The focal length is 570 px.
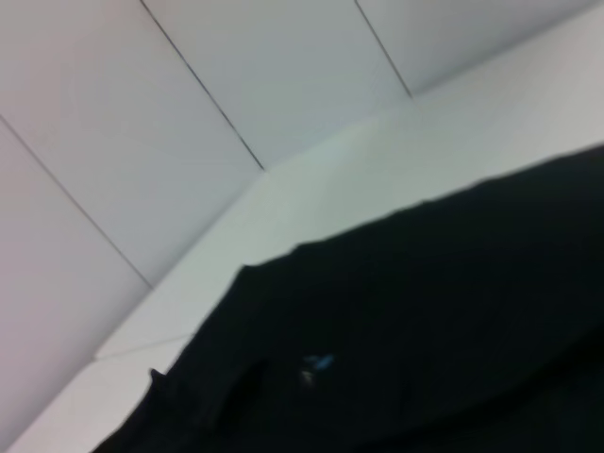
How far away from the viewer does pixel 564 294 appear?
36.3 centimetres

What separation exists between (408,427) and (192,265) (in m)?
0.714

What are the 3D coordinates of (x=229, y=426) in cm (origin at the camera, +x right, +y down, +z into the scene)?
(-6.5, 16.6, 48.1)

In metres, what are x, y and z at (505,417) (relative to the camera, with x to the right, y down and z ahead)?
(0.107, 0.102, 0.311)

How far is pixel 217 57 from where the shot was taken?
1.149 m

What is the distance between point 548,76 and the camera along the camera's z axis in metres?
0.715

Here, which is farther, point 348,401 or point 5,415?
point 5,415

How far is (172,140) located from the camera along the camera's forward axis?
114.4 cm

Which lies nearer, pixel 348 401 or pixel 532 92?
pixel 348 401

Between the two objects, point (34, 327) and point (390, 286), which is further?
point (34, 327)

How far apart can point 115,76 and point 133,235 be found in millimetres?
302

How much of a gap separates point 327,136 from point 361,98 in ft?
0.389

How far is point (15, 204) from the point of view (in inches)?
36.12

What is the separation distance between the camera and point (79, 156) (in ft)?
3.304

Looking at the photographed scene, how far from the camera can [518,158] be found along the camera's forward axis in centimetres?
57.1

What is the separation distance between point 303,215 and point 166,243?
363 mm

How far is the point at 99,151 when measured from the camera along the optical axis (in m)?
1.034
